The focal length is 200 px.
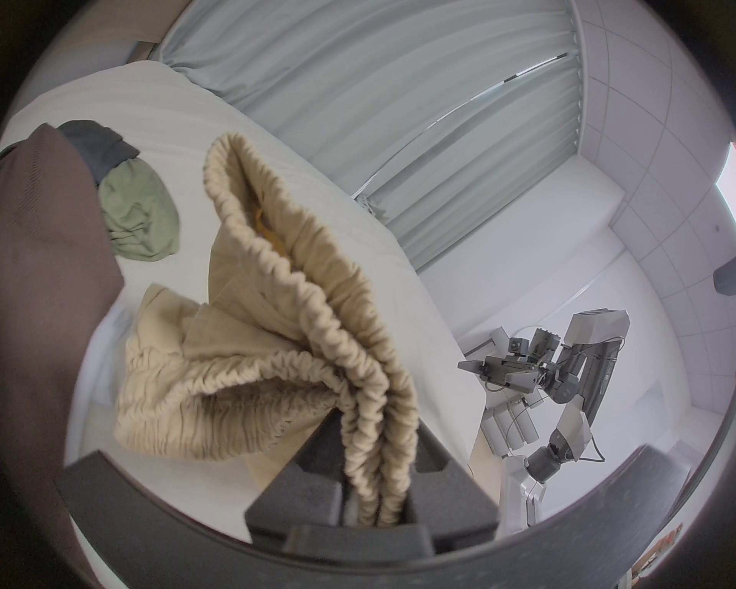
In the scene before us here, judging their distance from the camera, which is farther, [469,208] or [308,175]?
[469,208]

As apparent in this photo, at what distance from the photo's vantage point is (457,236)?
2021mm

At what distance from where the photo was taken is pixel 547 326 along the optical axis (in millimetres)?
1902

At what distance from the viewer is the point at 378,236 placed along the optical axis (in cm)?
111.3

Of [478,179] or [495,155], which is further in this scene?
[478,179]

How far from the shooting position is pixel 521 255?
174.9cm

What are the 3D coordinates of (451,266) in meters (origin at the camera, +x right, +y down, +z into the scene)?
(0.947, -0.323, 2.130)

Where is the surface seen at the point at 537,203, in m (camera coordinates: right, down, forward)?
(1.875, -1.006, 1.651)

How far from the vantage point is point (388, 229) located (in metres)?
1.702

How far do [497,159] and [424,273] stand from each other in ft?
4.578

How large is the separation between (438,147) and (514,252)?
54.15 inches

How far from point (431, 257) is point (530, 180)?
145.0cm

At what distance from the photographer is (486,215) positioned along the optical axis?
1867 millimetres

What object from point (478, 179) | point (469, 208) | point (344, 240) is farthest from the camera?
point (469, 208)

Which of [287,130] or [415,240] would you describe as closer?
[287,130]

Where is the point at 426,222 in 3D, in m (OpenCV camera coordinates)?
(0.552, -0.676, 1.766)

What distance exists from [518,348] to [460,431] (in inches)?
13.46

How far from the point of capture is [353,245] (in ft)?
2.170

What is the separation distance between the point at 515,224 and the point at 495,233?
0.823 feet

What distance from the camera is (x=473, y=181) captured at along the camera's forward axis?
1.455 metres

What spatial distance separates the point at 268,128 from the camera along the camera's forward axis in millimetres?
758

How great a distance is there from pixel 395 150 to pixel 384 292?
103.1 cm

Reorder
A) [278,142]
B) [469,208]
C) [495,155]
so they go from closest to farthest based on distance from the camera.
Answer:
[278,142], [495,155], [469,208]
